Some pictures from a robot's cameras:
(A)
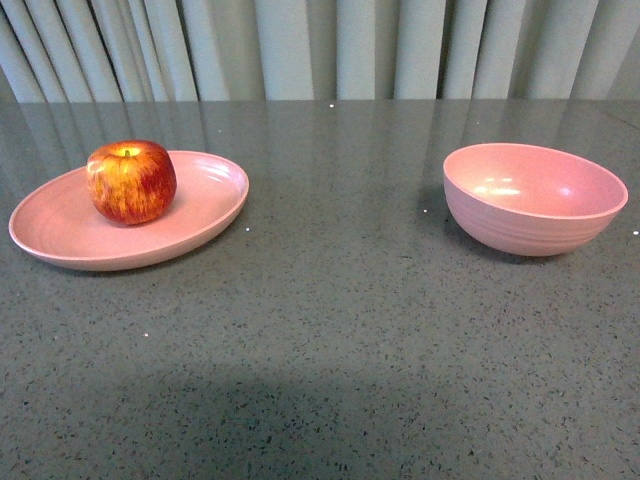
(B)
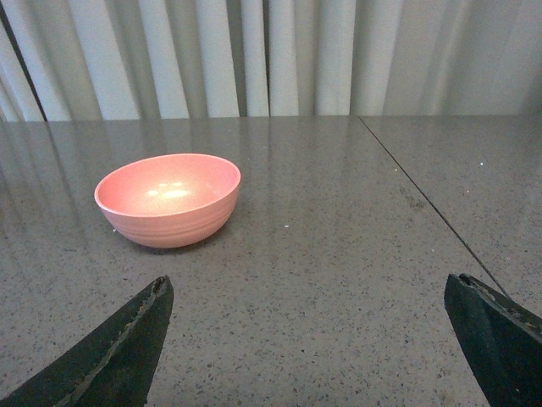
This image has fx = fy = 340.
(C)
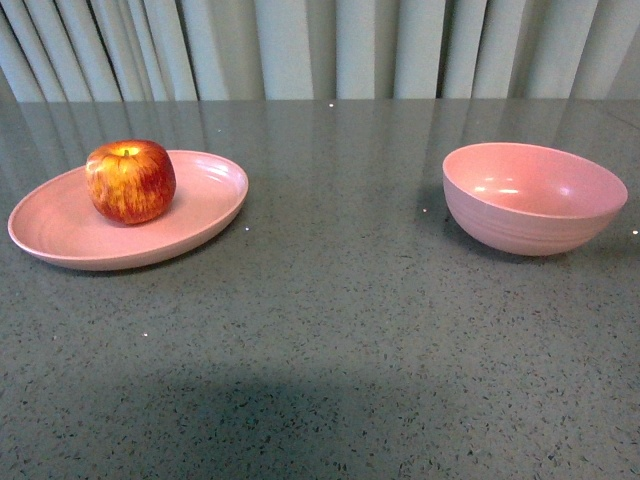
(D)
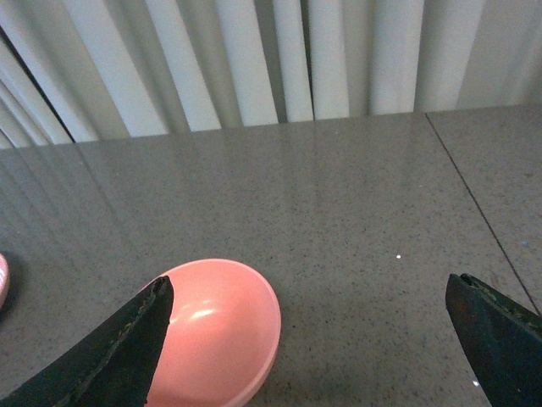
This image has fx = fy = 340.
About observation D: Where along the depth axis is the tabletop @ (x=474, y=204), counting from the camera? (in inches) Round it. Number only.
15
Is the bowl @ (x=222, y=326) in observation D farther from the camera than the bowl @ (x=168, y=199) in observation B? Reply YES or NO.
NO.
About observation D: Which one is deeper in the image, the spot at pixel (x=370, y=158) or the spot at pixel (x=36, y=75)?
spot at pixel (x=36, y=75)
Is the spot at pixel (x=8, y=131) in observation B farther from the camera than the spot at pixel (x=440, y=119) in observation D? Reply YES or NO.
YES.
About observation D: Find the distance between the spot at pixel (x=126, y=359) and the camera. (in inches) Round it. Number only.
3
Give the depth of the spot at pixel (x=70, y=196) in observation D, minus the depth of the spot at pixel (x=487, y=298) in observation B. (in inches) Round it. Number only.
18
